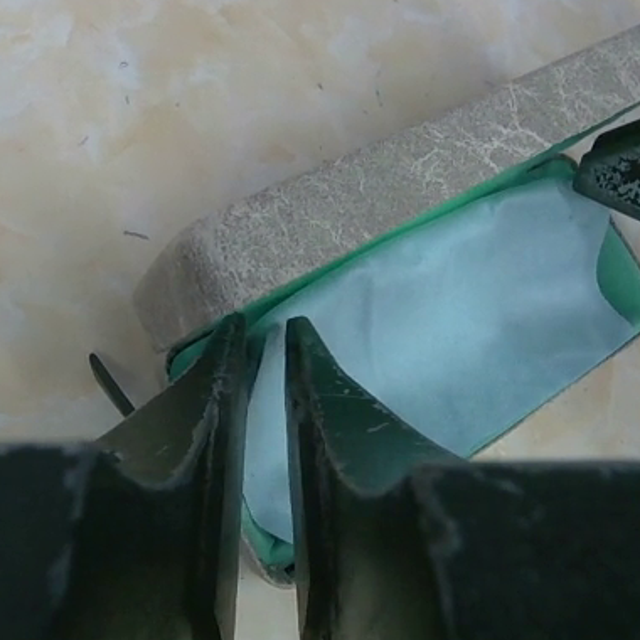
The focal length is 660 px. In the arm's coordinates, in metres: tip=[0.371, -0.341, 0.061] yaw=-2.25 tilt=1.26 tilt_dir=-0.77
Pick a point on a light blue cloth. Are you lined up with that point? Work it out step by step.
Light blue cloth: at (457, 315)
Where the gripper would land if lowered straight down: (266, 333)
Gap right in the image ≈ 0.066 m
Gap up in the image ≈ 0.017 m
Image right, in the arm's axes = (cos(yaw), sin(yaw)) = (cos(-2.25), sin(-2.25)) = (-0.628, -0.778)
Image up, in the arm's axes = (-sin(yaw), cos(yaw)) = (0.778, -0.628)
Move = gap right · image right + gap up · image up = 0.066 · (-0.628, -0.778) + 0.017 · (0.778, -0.628) = (-0.028, -0.062) m
New position = tip + move = (0.371, -0.341) + (-0.028, -0.062) = (0.343, -0.403) m
Length of the move = √((-0.028)² + (-0.062)²) = 0.068 m
Lined up (within 0.02 m)? 0.068 ≥ 0.02, so no
